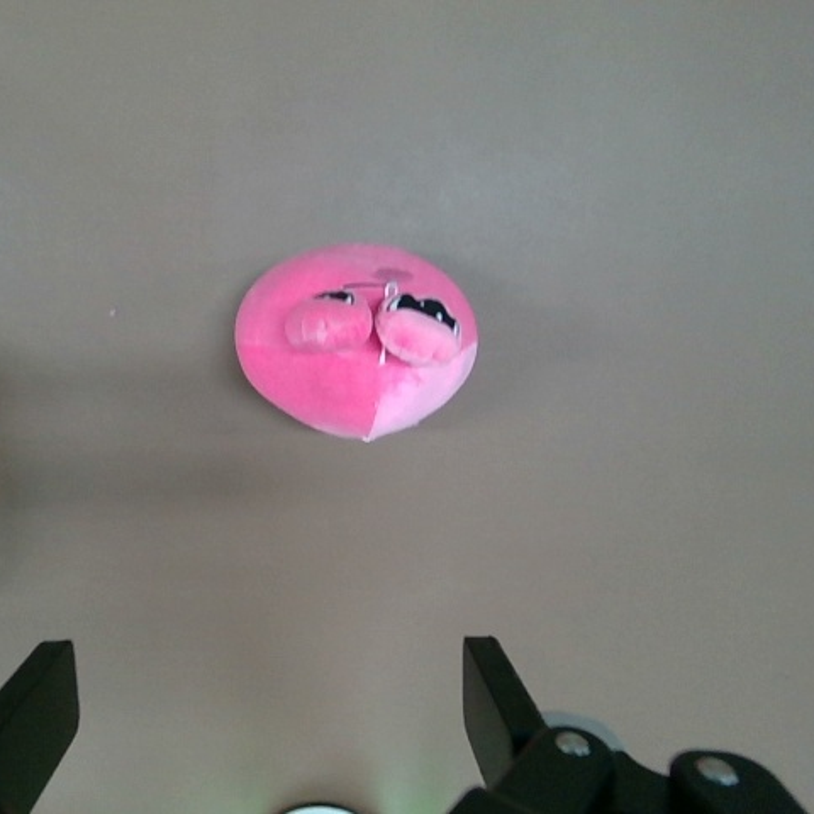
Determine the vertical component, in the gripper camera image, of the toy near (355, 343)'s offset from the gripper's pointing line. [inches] up: 2.8 in
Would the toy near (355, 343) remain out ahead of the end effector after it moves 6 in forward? yep
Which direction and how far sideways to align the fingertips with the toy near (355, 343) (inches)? right: 1.5 in
